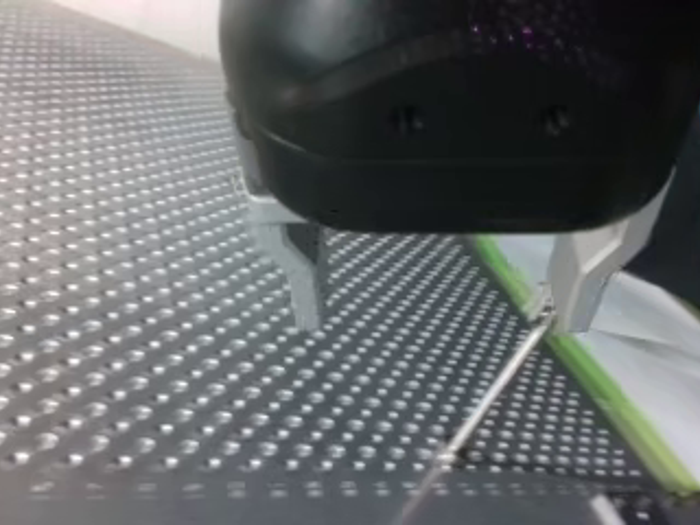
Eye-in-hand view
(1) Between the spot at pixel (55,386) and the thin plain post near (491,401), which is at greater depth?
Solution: The thin plain post near (491,401).
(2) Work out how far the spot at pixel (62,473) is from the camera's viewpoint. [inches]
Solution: 10.8 inches.
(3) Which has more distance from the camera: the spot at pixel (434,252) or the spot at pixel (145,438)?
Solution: The spot at pixel (434,252).
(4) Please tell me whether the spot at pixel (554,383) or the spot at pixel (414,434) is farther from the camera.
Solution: The spot at pixel (554,383).
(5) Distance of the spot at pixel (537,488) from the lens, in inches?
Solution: 15.8 inches.
